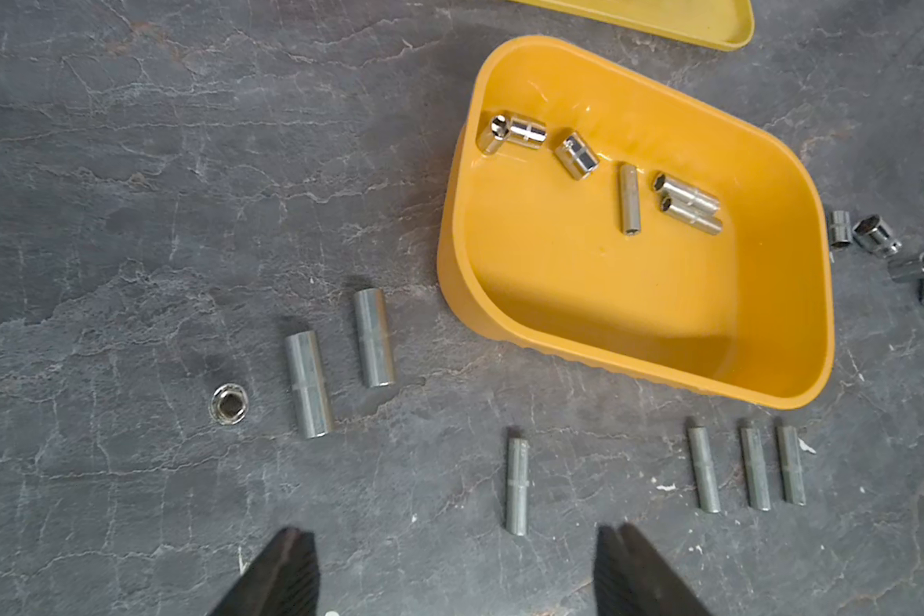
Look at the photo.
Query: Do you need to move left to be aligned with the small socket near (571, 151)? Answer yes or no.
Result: no
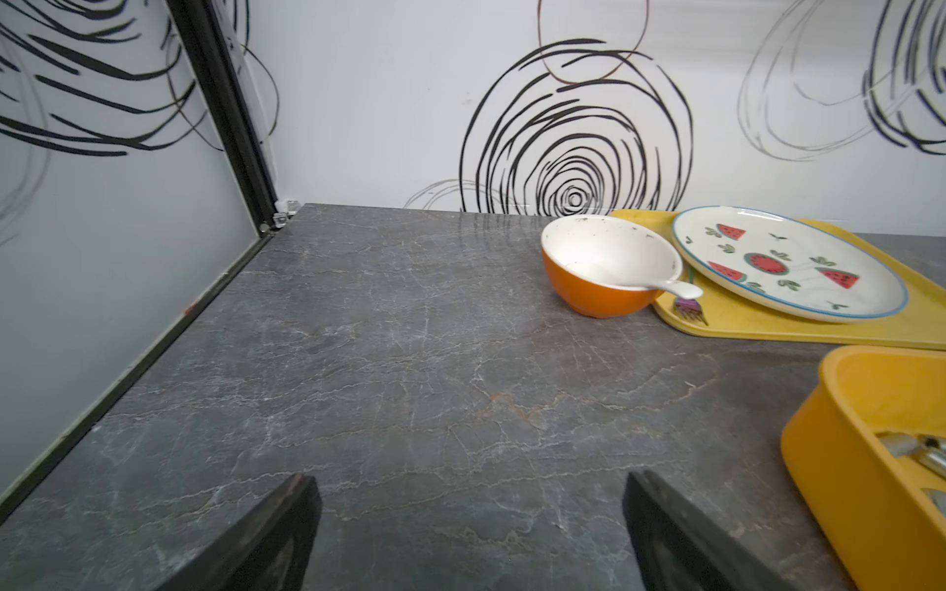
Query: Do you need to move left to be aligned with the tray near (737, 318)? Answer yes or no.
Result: no
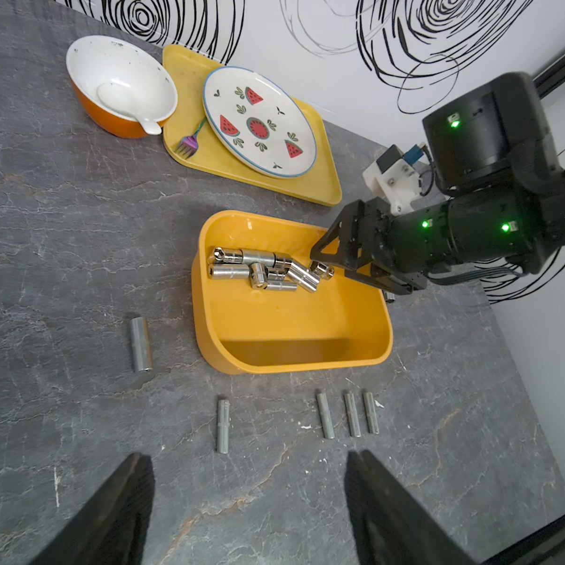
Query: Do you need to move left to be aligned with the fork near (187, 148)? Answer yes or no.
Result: yes
